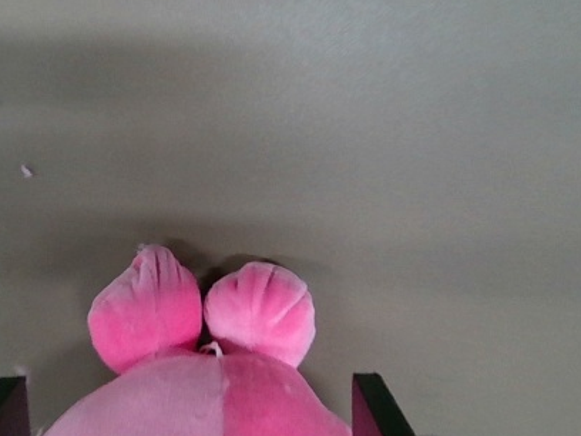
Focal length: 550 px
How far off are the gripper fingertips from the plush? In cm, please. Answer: 5.3
